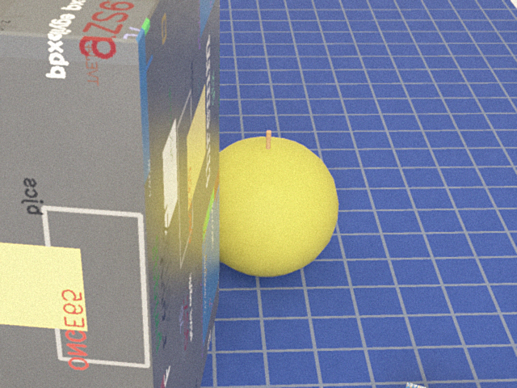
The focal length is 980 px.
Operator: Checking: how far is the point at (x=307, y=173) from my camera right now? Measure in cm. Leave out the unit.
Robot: 52
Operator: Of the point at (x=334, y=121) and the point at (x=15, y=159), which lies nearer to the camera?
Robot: point at (x=15, y=159)
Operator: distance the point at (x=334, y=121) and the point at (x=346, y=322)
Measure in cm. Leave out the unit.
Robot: 23
